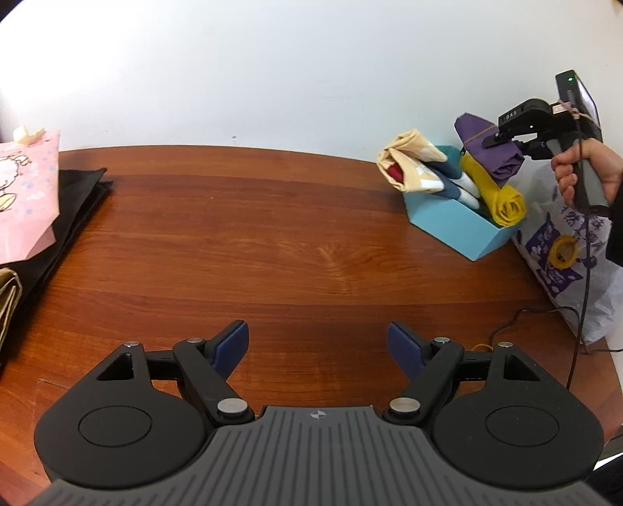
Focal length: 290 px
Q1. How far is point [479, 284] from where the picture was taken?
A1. around 420 mm

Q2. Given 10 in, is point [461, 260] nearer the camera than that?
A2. no

